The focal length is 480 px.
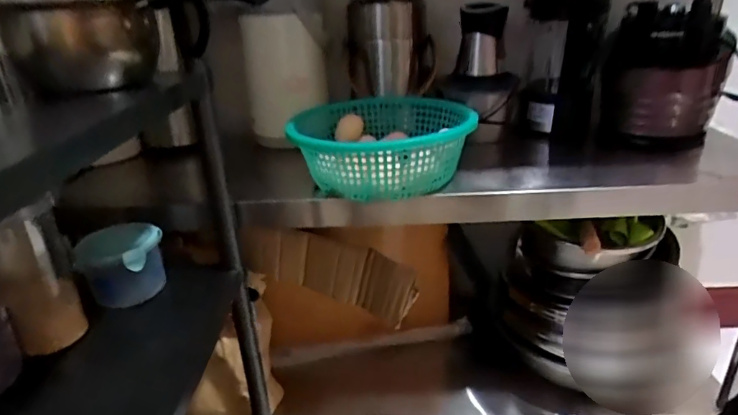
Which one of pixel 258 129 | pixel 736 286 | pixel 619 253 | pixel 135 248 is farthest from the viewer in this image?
pixel 736 286

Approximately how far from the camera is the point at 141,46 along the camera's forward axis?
52.3cm

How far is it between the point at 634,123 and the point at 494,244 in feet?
1.103

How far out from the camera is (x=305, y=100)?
91.5 centimetres

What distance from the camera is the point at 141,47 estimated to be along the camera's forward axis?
20.66 inches

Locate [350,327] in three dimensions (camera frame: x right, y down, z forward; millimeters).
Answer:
(-38, 250, 1011)

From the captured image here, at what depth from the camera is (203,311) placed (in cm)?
72.7

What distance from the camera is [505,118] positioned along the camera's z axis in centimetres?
92.2

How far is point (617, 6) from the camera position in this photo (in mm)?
876

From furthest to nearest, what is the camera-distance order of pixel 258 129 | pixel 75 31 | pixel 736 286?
pixel 736 286 > pixel 258 129 > pixel 75 31

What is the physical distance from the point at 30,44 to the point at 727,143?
1.037 metres

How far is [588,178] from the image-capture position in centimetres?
73.7

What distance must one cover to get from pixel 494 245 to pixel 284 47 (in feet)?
1.840

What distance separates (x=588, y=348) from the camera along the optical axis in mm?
862

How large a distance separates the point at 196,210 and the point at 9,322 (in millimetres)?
265

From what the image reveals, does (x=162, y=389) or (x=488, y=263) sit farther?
(x=488, y=263)

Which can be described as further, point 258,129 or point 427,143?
point 258,129

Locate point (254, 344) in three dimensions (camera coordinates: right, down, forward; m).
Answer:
(-0.192, 0.229, 0.809)

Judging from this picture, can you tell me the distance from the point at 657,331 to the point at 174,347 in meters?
0.783

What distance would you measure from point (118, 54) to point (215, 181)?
23.2 centimetres

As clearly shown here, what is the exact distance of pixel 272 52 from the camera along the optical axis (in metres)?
0.865

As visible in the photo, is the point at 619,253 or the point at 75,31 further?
the point at 619,253

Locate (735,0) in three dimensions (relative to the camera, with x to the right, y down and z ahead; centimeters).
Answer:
(59.5, -33.7, 78.6)
